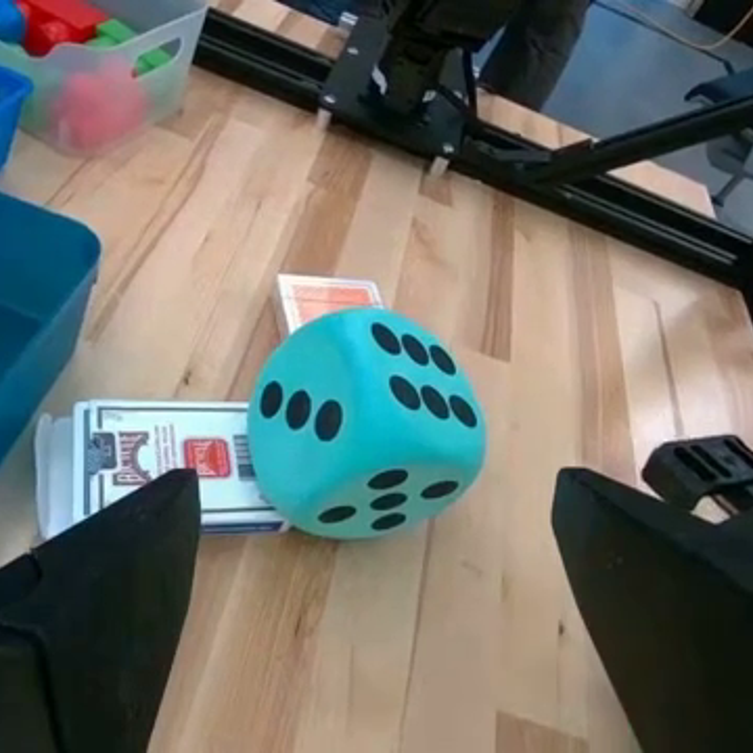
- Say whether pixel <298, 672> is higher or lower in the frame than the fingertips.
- lower
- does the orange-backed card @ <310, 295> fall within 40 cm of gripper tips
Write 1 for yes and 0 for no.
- 1
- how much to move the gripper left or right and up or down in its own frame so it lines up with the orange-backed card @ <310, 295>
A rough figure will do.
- left: 2 cm, down: 4 cm
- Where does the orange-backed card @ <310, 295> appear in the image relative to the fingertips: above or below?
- above
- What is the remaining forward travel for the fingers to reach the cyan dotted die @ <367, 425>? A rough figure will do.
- 15 cm
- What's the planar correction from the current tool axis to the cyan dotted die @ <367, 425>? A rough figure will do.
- right: 1 cm, down: 5 cm
